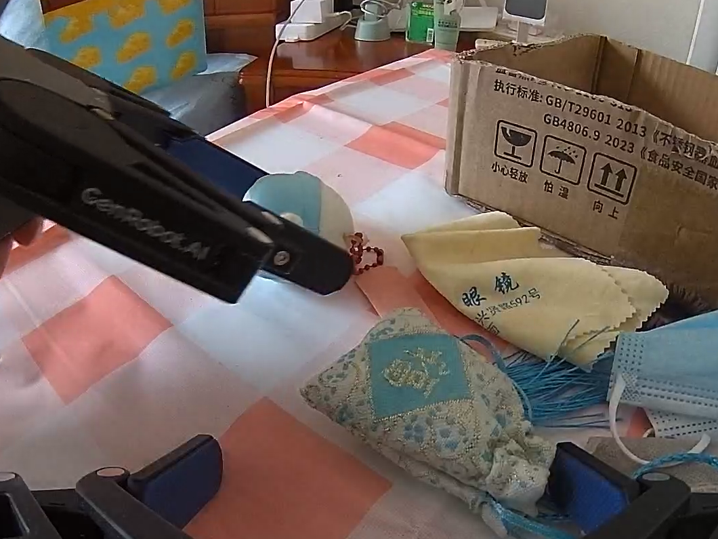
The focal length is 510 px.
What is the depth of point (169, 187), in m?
0.11
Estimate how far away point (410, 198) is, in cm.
27.1
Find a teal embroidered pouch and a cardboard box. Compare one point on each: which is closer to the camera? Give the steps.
Teal embroidered pouch: at (412, 390), depth ≈ 14.3 cm
Cardboard box: at (639, 157), depth ≈ 18.7 cm
Compare the depths: 14.3 < 18.7
Answer: teal embroidered pouch
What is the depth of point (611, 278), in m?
0.19
